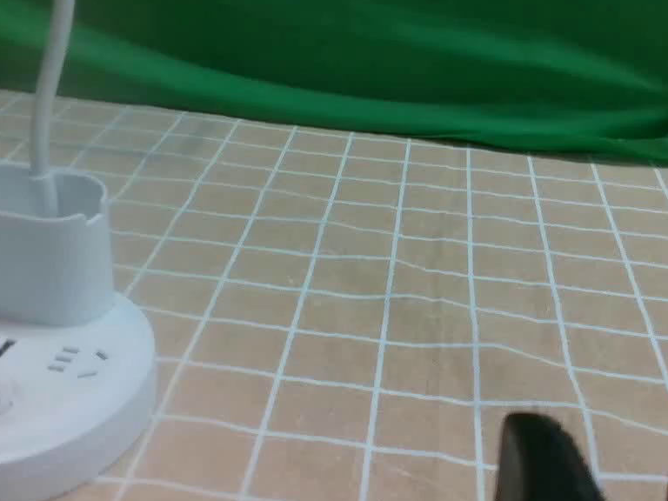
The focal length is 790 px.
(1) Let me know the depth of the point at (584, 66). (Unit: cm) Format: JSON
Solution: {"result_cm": 62.9}
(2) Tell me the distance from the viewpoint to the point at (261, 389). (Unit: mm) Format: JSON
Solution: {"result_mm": 383}
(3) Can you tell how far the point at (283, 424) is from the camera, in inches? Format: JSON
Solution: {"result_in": 14.3}
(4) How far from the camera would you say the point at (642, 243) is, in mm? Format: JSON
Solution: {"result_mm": 532}
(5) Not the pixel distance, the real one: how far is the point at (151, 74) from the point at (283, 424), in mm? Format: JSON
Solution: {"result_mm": 418}
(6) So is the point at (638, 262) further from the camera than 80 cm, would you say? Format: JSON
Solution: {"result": false}
